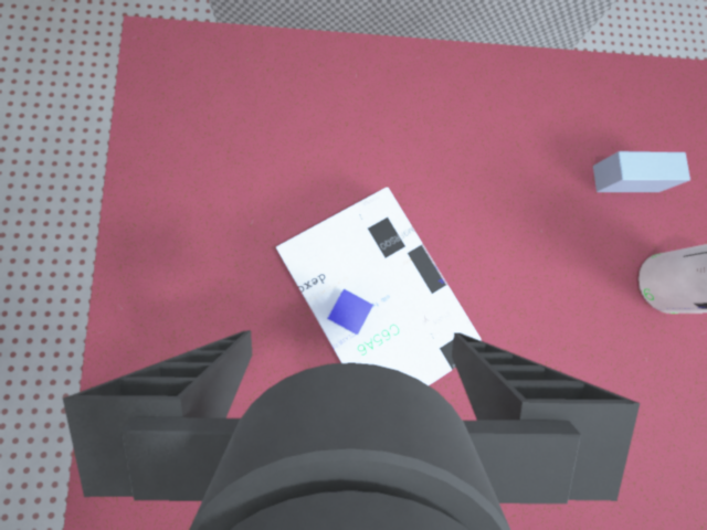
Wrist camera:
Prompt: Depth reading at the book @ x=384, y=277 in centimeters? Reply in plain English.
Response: Seen from the camera, the book @ x=384, y=277 lies at a depth of 38.4 cm.

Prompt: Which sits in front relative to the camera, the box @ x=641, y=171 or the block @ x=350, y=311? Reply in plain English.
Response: Between the box @ x=641, y=171 and the block @ x=350, y=311, the one closer to the camera is the block.

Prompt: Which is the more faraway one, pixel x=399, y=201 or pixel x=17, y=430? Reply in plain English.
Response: Between pixel x=399, y=201 and pixel x=17, y=430, the more distant from the lens is pixel x=17, y=430.

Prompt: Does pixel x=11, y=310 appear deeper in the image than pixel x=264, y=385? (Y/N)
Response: Y

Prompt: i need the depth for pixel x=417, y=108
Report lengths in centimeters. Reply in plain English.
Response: The distance between the camera and pixel x=417, y=108 comes out to 45.5 cm.

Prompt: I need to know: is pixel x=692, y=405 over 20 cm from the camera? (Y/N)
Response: Y

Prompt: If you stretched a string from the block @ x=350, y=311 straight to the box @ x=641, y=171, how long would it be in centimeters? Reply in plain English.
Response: Going straight from the block @ x=350, y=311 to the box @ x=641, y=171 covers 38.2 cm.

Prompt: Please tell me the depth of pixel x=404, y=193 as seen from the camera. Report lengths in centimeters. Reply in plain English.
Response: As far as I can tell, pixel x=404, y=193 is 43.6 cm from the camera.

